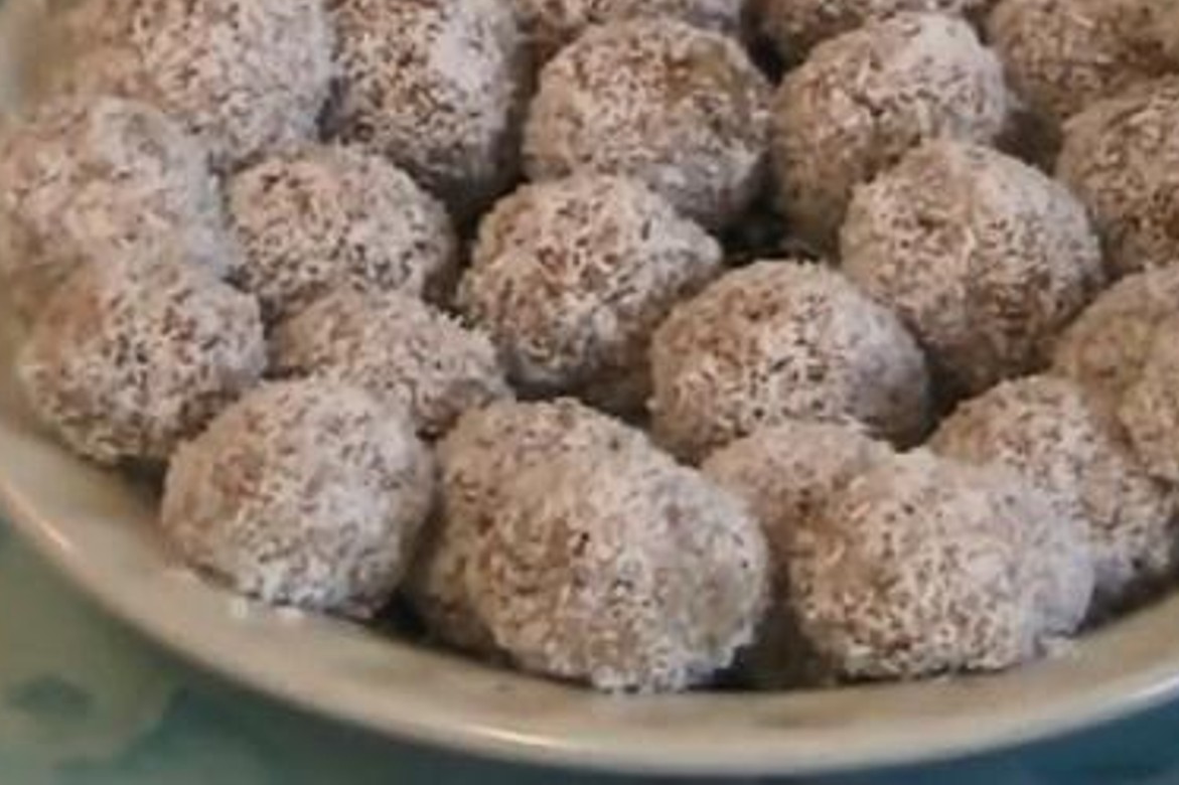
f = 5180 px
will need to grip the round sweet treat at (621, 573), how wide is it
3.3 cm

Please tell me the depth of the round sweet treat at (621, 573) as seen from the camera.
57.1 cm

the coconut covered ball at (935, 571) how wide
3.3 cm

